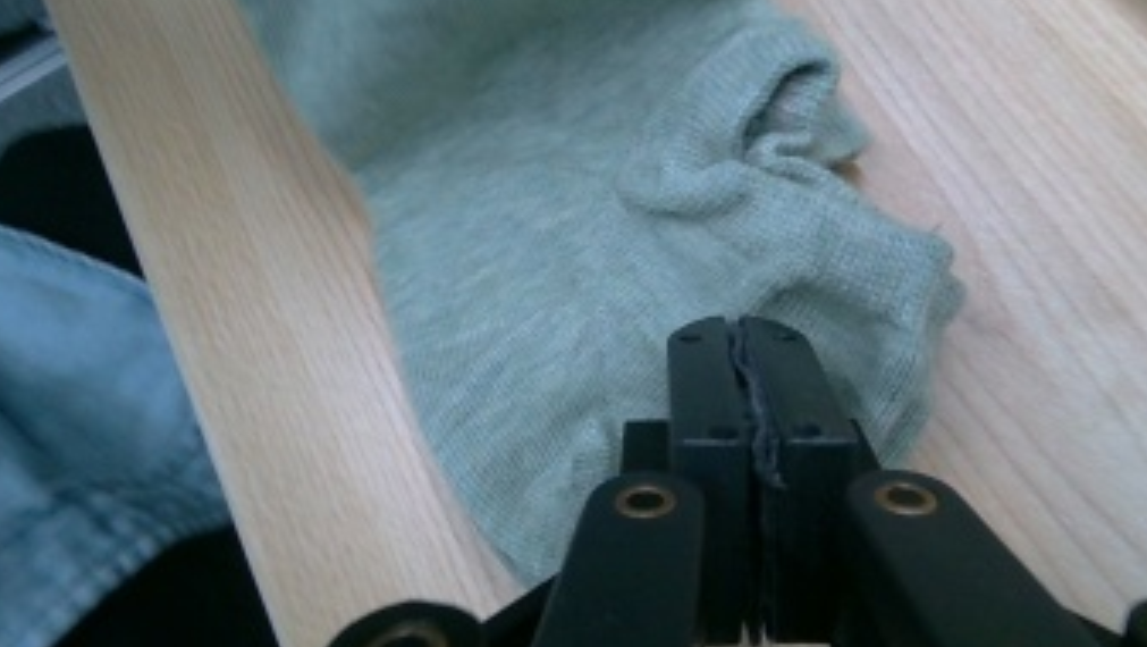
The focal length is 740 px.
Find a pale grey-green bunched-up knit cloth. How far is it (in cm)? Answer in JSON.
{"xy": [553, 80], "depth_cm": 12.0}
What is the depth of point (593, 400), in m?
0.100
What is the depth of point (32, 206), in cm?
24.7
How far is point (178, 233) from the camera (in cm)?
14.3
